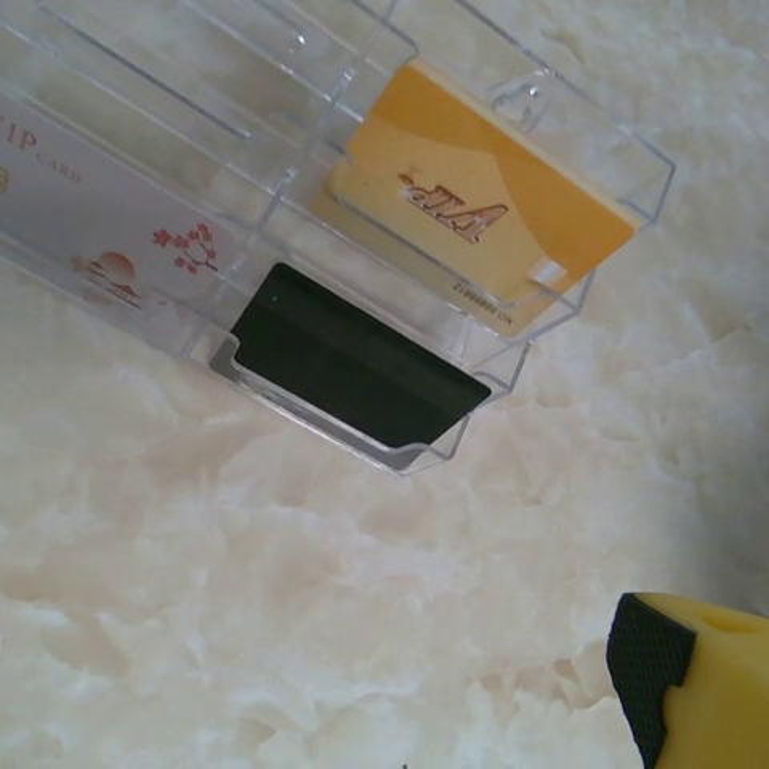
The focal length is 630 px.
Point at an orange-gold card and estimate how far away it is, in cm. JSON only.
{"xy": [441, 188], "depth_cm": 18.8}
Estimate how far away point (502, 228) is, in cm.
19.3
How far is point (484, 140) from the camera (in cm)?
17.6
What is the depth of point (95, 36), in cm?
24.0
